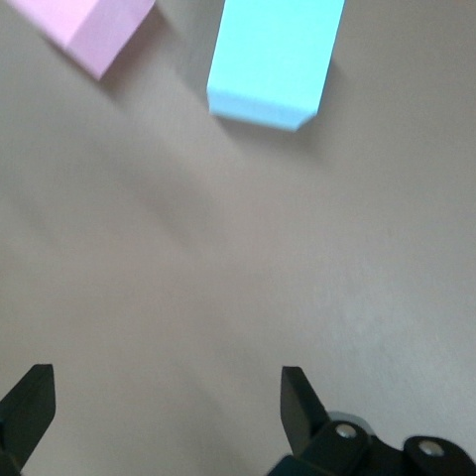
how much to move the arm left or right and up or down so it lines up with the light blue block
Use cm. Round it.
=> 5 cm right; 16 cm up
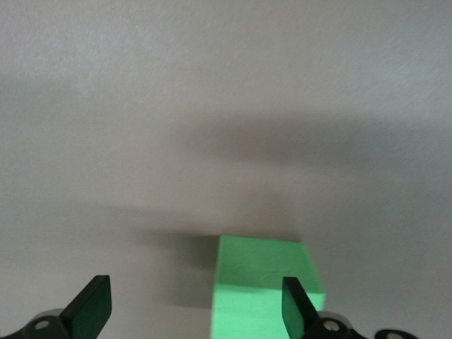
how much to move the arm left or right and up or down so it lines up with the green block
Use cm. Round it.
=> 3 cm right; 3 cm down
